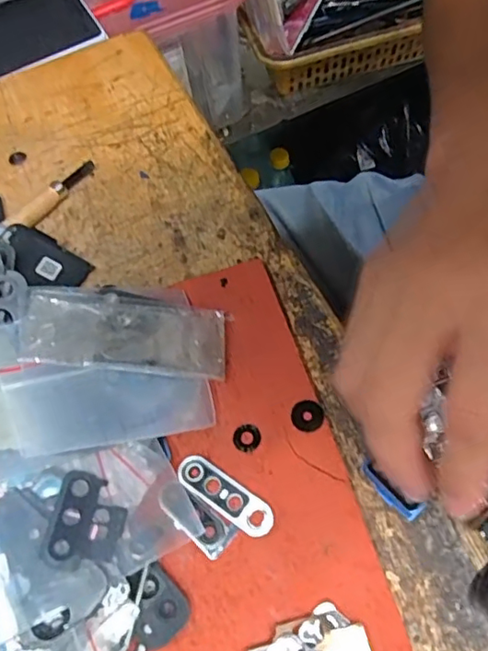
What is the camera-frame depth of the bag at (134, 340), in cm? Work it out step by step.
Opposite edges: (18, 325), (226, 345)
Actual size across the line of sight ≈ 9.4 cm
Size in pixels = √((226 − 18)² + (345 − 325)²) = 209 px
Focal length ≈ 560 px
Distance from the camera = focal length × actual size / size in pixels = 560 × 9.4 / 209 = 25.2 cm
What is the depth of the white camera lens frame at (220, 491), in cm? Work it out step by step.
Opposite edges: (179, 464), (271, 530)
Actual size across the line of sight ≈ 4.8 cm
Size in pixels = √((271 − 179)² + (530 − 464)²) = 113 px
Distance from the camera = focal length × actual size / size in pixels = 560 × 4.8 / 113 = 23.8 cm
